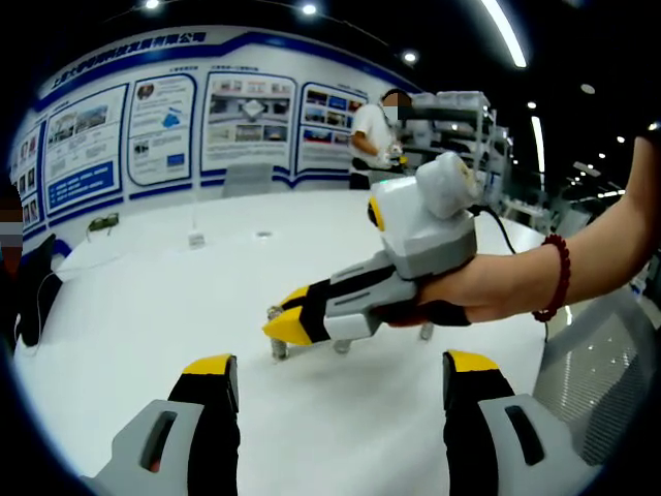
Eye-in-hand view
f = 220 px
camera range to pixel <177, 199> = 1.65 m
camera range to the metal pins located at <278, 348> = 0.20 m
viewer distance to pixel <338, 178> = 2.68 m
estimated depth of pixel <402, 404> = 0.16 m
